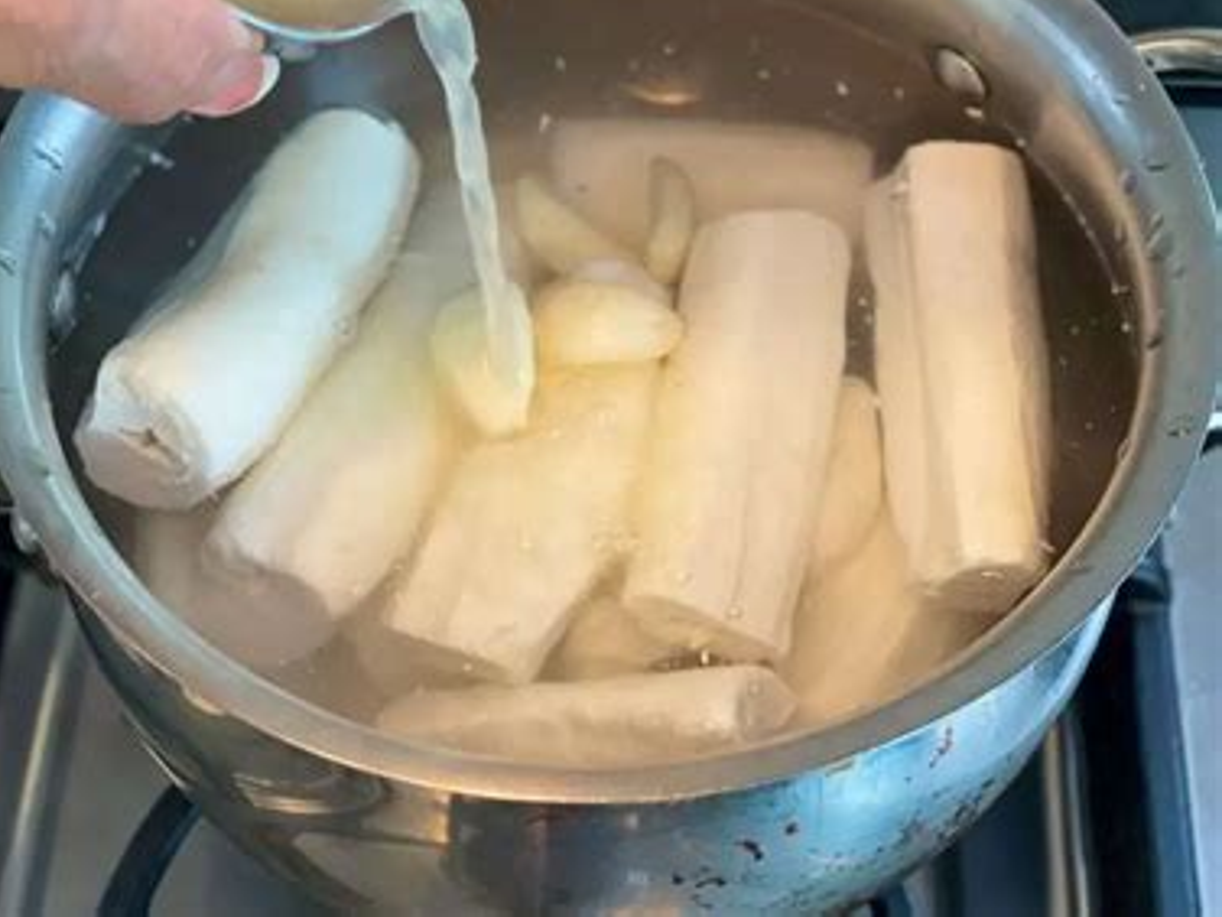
point (x=706, y=326) distance from the white yuca piece at (x=963, y=372) = 49 millimeters
point (x=196, y=157) → point (x=1, y=66) length = 144 millimeters
closest to lens, the white yuca piece at (x=963, y=372) or point (x=1, y=66) = point (x=1, y=66)
point (x=1038, y=50) range from camera = 695 millimeters
point (x=196, y=157) z distance from camera = 728 millimeters
camera depth of point (x=706, y=326) = 700 millimeters
